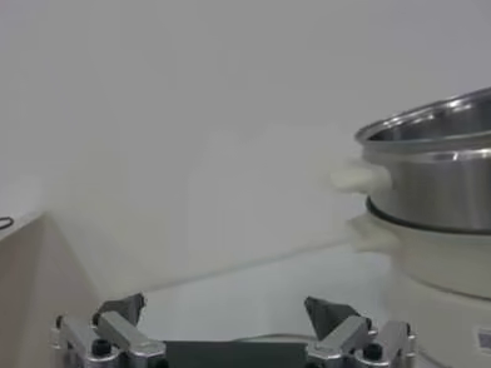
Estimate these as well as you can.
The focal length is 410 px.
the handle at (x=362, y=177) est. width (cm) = 5.8
